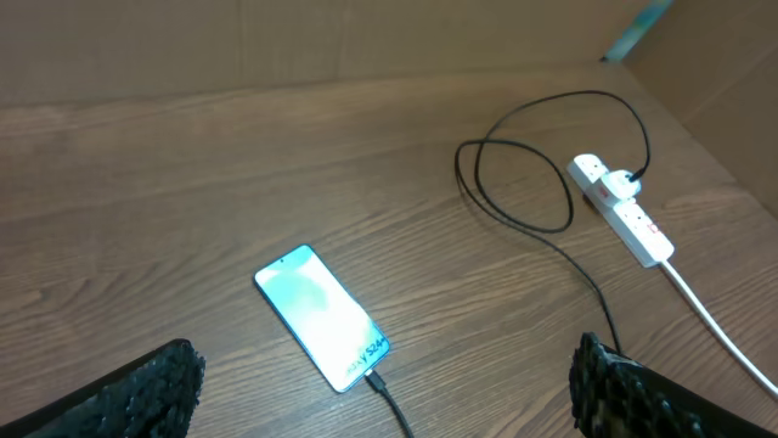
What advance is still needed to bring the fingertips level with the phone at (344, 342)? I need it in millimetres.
Roughly 248 millimeters.
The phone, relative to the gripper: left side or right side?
Left.
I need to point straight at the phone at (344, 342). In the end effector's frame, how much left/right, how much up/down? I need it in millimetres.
48 millimeters left, 229 millimeters down.
